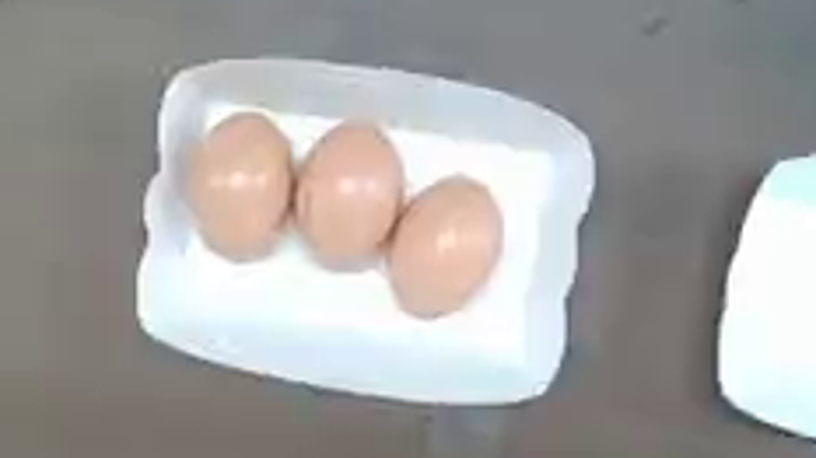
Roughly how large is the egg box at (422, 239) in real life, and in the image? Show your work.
Actual size ≈ 17.7 cm
Edge pixels: (149, 194), (577, 266)
Size in the image = √((577 − 149)² + (266 − 194)²) = 434 px
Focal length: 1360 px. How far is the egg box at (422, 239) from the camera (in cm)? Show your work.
Depth = focal length × actual size / size in the image = 1360 × 17.7 / 434 = 55.5 cm
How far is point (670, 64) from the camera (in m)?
0.554
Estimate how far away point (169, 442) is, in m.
0.586
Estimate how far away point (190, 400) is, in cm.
58.3
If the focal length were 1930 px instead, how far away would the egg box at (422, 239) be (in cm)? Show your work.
Depth = focal length × actual size / size in the image = 1930 × 17.7 / 434 = 78.7 cm
